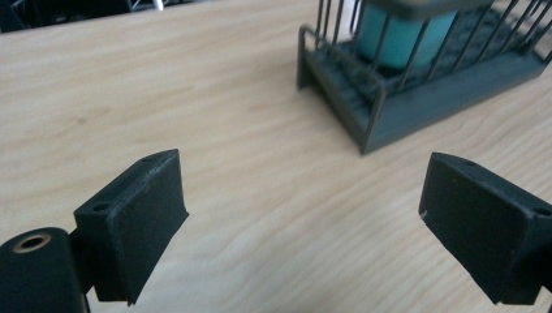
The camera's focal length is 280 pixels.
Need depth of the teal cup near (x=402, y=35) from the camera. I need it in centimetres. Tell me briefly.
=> The teal cup near (x=402, y=35) appears at a camera distance of 19.3 centimetres.
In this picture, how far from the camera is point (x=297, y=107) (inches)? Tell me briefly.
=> Point (x=297, y=107) is at a depth of 9.6 inches.
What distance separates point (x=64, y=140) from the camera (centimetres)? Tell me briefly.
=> The range from the camera to point (x=64, y=140) is 21.4 centimetres.
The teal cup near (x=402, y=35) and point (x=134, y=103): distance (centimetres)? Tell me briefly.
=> As the crow flies, the teal cup near (x=402, y=35) to point (x=134, y=103) is 21.9 centimetres.
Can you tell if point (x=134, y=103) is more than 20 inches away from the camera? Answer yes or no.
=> no
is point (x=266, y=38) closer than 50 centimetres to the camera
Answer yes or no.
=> yes
